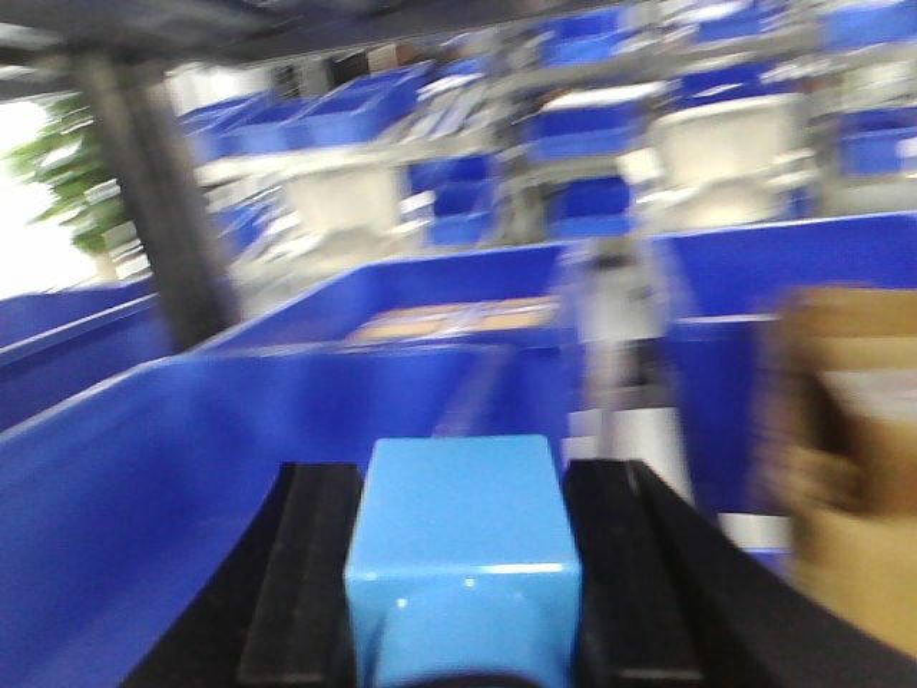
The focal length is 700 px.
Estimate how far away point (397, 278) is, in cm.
104.5
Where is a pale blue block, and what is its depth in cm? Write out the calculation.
Position in the image: (462, 561)
Opposite edges: (348, 561), (578, 561)
Size in pixels = 578 - 348 = 230 px
Actual size ≈ 2.7 cm
Depth = focal length * actual size / size in pixels = 700 * 2.7 / 230 = 8.2 cm
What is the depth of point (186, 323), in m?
0.861
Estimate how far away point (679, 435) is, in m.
0.593
